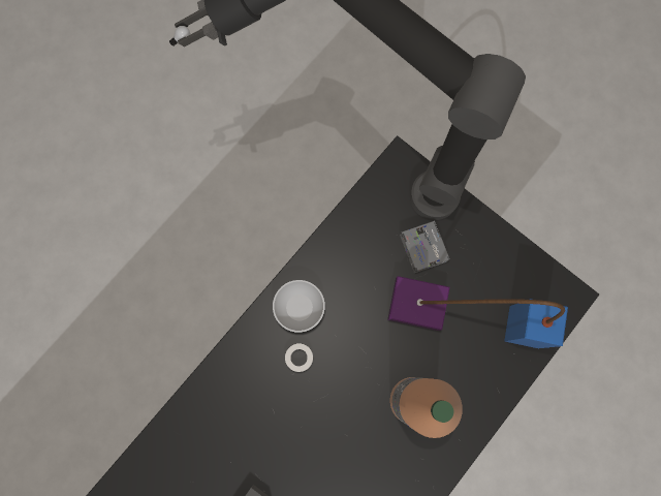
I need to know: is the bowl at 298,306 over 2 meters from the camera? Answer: no
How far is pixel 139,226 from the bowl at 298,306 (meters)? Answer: around 0.89 meters
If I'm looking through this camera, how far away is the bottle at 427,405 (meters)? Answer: around 0.91 meters
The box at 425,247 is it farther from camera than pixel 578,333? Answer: no
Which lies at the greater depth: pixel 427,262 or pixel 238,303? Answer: pixel 238,303
